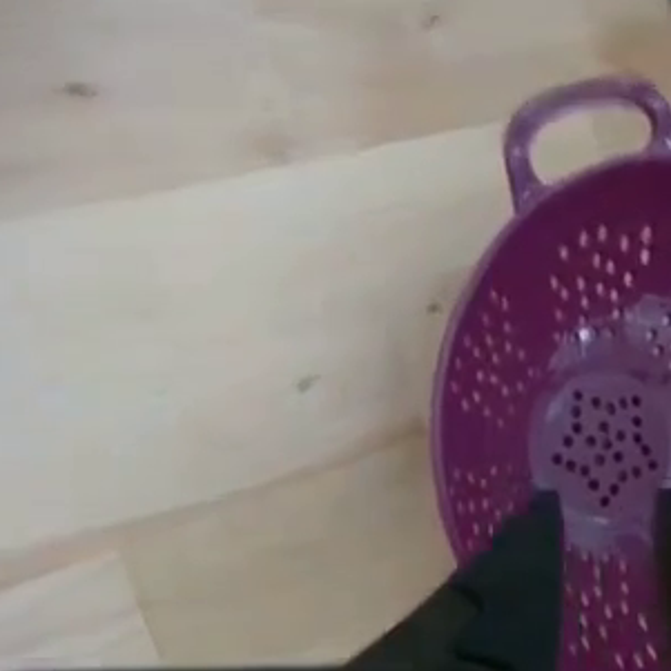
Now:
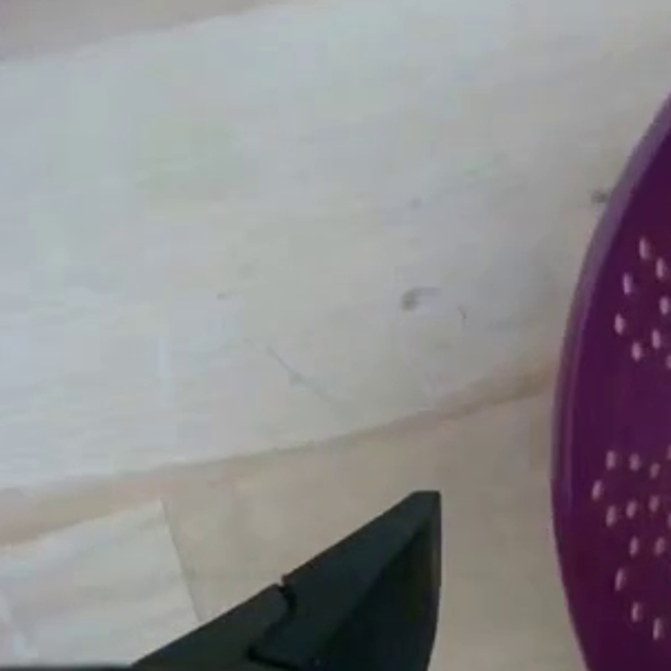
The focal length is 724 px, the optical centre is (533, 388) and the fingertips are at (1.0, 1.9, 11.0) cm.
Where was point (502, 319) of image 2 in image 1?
[371, 394]
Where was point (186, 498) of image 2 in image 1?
[138, 544]
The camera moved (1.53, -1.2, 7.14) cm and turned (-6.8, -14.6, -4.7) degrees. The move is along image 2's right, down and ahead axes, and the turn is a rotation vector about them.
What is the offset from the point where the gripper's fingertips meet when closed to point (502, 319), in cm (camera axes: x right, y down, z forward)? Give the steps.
In image 1: (371, 394)
Lens distortion: small
Without the rotation = (371, 394) rotated by (6.8, 14.6, 4.7) degrees = (561, 303)
Shift in x = 561 − 502 = 59 px
Pixels from centre = 561 − 533 = 28 px
Depth = (focal length × move right − pixels from centre × move ahead) ÷ shift = (724 × 1.53 − 28 × 7.14) ÷ 59 = (1107.72 − 199.92) ÷ 59 = 907.8 ÷ 59 = 15.4 cm
Right of the camera = (x − centre x) × depth ÷ focal length = (502 − 533) × 15.4 ÷ 724 = -0.7 cm
Down from the camera = (y − centre y) × depth ÷ focal length = (319 − 388) × 15.4 ÷ 724 = -1.5 cm
From the fingertips = (right, down, depth) − fingertips = (-0.7, -1.5, 15.4) − (1.0, 1.9, 11.0) = (-1.7, -3.4, 4.4) cm
Would the fingertips close on that exact spot? no
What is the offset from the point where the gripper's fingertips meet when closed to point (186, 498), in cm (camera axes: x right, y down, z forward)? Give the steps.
In image 1: (138, 544)
Lens distortion: small
Without the rotation = (138, 544) rotated by (6.8, 14.6, 4.7) degrees = (350, 423)
Shift in x = 350 − 186 = 164 px
Pixels from centre = 350 − 533 = -183 px
Depth = (focal length × move right − pixels from centre × move ahead) ÷ shift = (724 × 1.53 − (-183) × 7.14) ÷ 164 = (1107.72 − (-1306.62)) ÷ 164 = 2414.34 ÷ 164 = 14.7 cm
Right of the camera = (x − centre x) × depth ÷ focal length = (186 − 533) × 14.7 ÷ 724 = -7.0 cm
Down from the camera = (y − centre y) × depth ÷ focal length = (498 − 388) × 14.7 ÷ 724 = 2.2 cm
From the fingertips = (right, down, depth) − fingertips = (-7.0, 2.2, 14.7) − (1.0, 1.9, 11.0) = (-8.0, 0.3, 3.7) cm
Would the fingertips close on that exact spot? no
